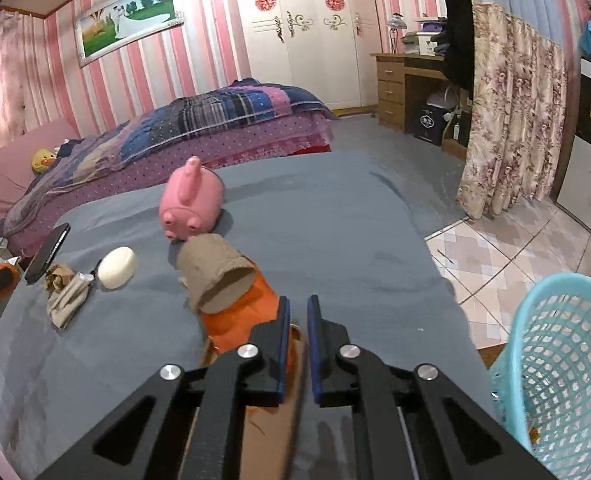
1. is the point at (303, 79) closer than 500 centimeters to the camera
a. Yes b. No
a.
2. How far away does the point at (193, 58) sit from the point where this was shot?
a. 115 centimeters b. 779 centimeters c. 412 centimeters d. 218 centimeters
d.
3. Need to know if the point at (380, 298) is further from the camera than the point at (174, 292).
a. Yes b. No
b.
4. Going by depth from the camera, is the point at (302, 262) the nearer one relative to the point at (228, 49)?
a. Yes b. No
a.
